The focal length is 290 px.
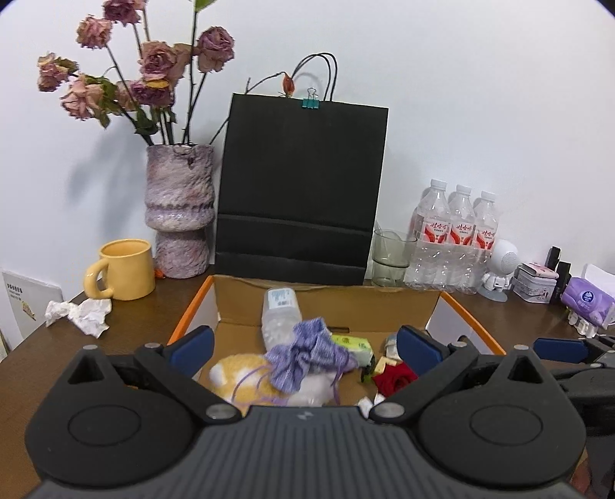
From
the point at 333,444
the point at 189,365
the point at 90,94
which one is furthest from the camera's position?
the point at 90,94

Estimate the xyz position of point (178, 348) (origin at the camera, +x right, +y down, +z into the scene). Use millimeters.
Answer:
(-51, 37, 104)

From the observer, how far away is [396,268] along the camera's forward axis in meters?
0.52

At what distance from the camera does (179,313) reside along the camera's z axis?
38.8 cm

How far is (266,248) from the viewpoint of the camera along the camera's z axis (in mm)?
463

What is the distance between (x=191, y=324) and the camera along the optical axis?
265mm

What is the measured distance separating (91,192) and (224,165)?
0.42 meters

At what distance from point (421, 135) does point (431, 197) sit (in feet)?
0.42

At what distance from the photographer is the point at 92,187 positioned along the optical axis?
541mm

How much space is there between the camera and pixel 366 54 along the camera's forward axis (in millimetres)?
449

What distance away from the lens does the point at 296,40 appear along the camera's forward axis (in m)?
0.44

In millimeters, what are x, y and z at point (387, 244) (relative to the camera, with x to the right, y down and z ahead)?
(149, -25, 512)

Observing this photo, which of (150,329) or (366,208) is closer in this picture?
(150,329)

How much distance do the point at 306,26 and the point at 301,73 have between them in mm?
110

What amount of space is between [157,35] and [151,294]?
0.55m

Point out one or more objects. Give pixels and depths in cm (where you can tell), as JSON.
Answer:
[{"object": "black paper bag", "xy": [300, 192], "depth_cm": 43.8}, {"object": "glass", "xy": [392, 257]}, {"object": "open cardboard box", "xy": [384, 307], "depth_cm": 38.5}, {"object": "clear tub", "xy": [279, 315]}, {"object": "yellow plush", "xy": [235, 374], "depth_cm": 21.3}, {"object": "yellow mug", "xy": [123, 275], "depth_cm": 37.7}]

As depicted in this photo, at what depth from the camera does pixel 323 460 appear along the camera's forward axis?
0.04 m
